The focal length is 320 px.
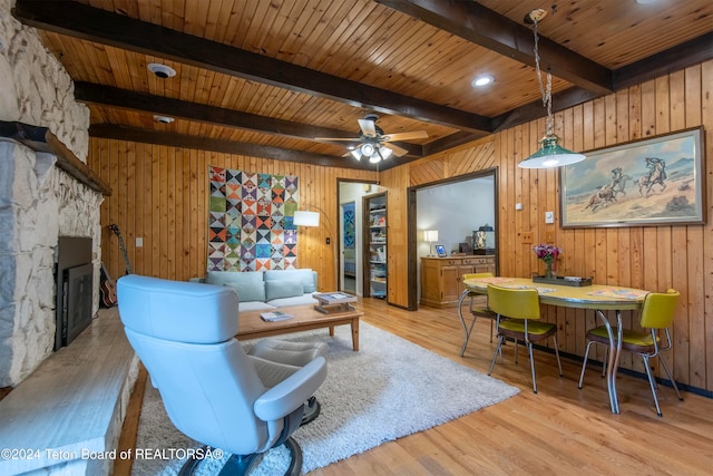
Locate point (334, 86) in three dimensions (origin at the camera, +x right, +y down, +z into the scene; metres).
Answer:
(-0.20, -1.39, 2.96)

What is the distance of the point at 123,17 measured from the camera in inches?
84.1

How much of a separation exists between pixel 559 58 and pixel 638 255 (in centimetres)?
182

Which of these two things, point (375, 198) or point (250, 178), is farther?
point (375, 198)

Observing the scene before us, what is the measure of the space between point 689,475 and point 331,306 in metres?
2.84

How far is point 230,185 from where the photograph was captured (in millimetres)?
4898

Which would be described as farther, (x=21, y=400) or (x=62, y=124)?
(x=62, y=124)

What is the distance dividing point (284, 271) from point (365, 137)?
2347mm

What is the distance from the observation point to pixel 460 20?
1.97 m

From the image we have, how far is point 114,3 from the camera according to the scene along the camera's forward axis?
2039mm

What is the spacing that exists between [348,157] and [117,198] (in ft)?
11.5

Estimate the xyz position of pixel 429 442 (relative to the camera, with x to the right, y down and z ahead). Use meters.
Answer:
(0.44, 1.23, 1.95)

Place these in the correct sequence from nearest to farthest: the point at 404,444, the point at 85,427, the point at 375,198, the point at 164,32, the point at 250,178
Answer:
the point at 85,427, the point at 404,444, the point at 164,32, the point at 250,178, the point at 375,198

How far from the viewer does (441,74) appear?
2945mm

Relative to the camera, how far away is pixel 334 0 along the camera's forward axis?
2041 mm

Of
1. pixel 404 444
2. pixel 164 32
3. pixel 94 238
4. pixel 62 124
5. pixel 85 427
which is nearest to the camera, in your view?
pixel 85 427

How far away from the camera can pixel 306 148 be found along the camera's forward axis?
17.5 ft

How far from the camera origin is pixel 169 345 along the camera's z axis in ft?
4.05

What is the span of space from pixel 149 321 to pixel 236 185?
157 inches

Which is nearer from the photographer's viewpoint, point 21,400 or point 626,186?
point 21,400

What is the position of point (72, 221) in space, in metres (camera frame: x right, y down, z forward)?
(-2.41, -0.14, 2.75)

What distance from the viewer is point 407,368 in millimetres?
2990

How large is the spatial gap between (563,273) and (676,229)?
0.98m
